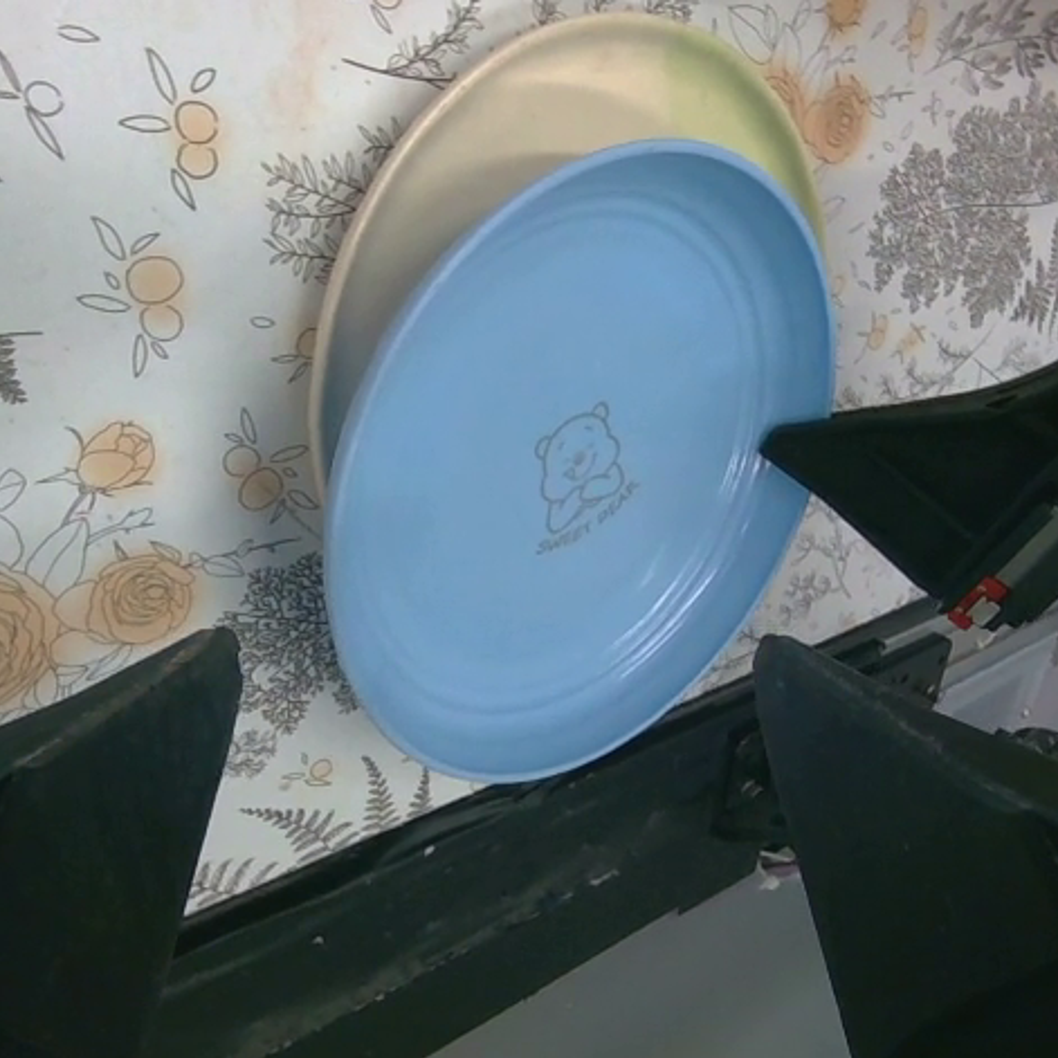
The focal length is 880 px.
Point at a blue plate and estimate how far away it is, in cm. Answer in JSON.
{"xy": [562, 522], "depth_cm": 29.2}
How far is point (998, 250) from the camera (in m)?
0.418
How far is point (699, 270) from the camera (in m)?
0.275
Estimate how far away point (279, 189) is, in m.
0.215
